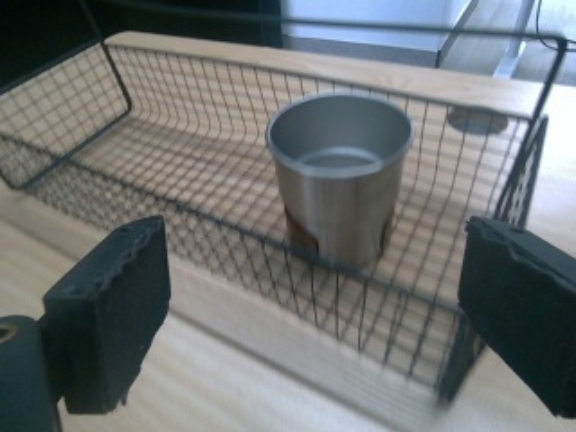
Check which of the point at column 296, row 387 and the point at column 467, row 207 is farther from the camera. the point at column 467, row 207
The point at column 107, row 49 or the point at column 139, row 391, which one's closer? the point at column 139, row 391
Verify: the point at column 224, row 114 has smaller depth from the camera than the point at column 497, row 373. no
